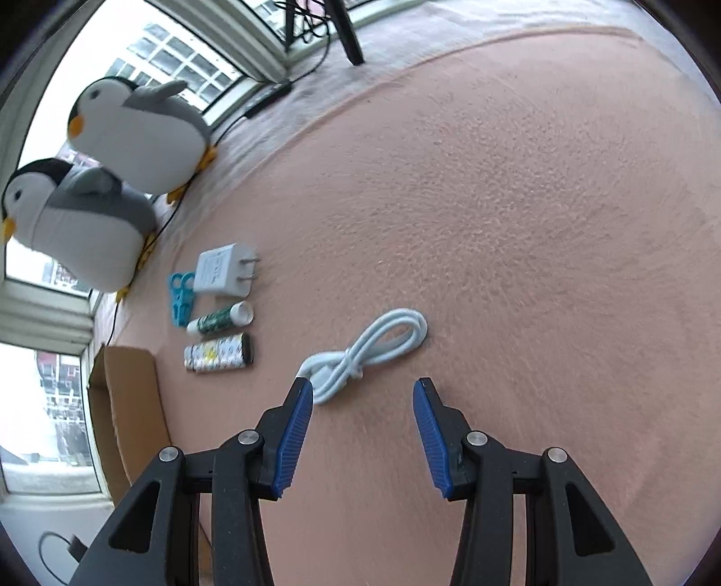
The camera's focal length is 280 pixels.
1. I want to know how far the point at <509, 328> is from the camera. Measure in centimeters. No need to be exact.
12 centimetres
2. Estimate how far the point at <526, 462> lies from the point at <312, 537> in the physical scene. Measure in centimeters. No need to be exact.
15 centimetres
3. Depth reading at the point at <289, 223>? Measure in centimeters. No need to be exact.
18 centimetres
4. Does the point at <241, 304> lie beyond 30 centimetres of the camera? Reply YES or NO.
NO
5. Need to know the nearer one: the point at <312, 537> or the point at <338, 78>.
The point at <312, 537>
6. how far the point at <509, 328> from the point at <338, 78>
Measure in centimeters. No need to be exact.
27 centimetres
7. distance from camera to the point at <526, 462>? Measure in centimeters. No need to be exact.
7 centimetres
